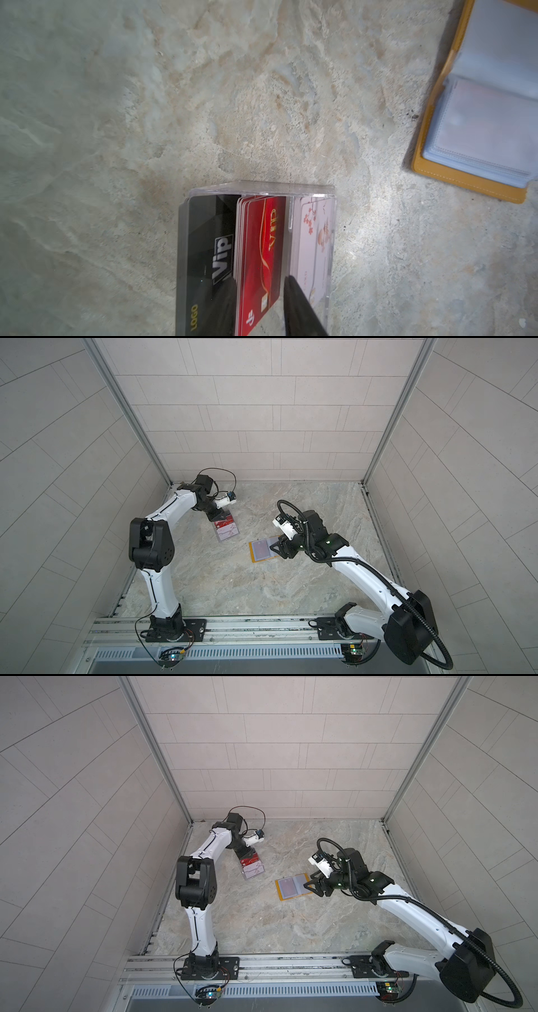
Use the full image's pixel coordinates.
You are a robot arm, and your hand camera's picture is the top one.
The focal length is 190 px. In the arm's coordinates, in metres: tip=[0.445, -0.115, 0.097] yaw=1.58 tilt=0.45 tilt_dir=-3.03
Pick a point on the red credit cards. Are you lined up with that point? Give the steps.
Red credit cards: at (262, 255)
Spot straight below the gripper: (259, 257)
Offset right in the picture ~ 0.002 m
Offset up in the picture ~ 0.000 m
Picture right, in the arm's axes = (cos(yaw), sin(yaw)) = (cos(1.58), sin(1.58)) = (-0.009, 1.000)
Picture up, in the arm's axes = (-sin(yaw), cos(yaw)) = (-1.000, -0.009)
Move = offset right * picture right + offset up * picture up = 0.002 * (-0.009, 1.000) + 0.000 * (-1.000, -0.009) = (0.000, 0.002) m
New position = tip + move = (0.445, -0.115) + (0.000, 0.002) = (0.445, -0.113) m
Distance to move = sqrt(0.000**2 + 0.002**2) = 0.002 m
Lined up (within 0.02 m)? 0.002 < 0.02, so yes
